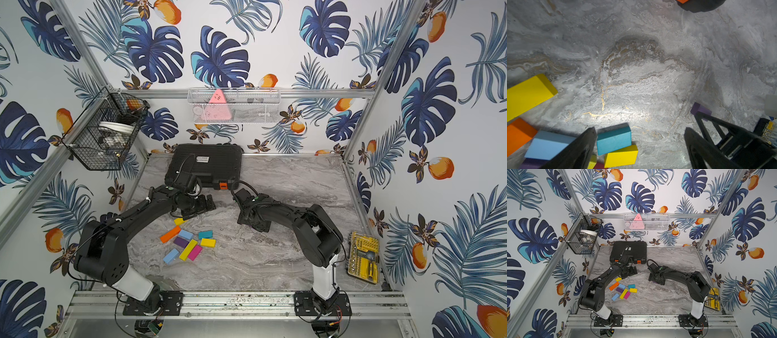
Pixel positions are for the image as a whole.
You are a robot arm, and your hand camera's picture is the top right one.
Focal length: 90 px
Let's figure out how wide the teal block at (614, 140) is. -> The physical width of the teal block at (614, 140) comes out to 3.5 cm.
